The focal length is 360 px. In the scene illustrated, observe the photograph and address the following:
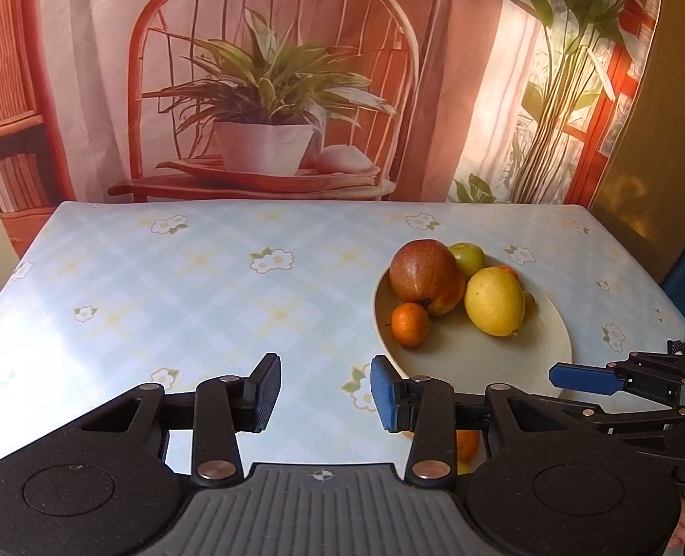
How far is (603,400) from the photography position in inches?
10.84

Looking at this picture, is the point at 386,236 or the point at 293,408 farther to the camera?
the point at 386,236

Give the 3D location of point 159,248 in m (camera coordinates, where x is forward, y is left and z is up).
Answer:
(0.353, 0.194, 0.032)

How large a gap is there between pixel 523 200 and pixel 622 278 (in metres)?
0.29

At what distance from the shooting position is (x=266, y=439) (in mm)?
229

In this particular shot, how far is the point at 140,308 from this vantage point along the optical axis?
0.960 feet

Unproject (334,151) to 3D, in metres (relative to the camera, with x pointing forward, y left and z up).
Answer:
(0.518, 0.011, 0.188)

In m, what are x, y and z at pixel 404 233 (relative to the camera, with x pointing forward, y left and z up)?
(0.428, -0.074, 0.053)

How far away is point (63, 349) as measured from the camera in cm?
24.3

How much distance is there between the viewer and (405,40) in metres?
0.41

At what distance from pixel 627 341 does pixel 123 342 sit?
536mm

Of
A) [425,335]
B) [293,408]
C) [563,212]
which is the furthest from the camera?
[563,212]

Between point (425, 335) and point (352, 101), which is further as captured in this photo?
point (352, 101)

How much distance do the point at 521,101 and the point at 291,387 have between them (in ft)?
1.87

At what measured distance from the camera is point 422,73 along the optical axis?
454 mm

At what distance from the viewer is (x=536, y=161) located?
597 millimetres

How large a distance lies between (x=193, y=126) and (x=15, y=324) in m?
0.35

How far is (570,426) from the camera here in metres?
0.07

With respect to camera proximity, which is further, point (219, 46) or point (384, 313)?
point (219, 46)

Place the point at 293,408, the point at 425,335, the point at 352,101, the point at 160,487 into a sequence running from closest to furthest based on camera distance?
the point at 160,487
the point at 293,408
the point at 425,335
the point at 352,101

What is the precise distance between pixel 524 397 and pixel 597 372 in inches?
6.76

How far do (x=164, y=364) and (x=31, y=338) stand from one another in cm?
14.7

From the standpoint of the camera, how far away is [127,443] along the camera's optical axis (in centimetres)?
6.0
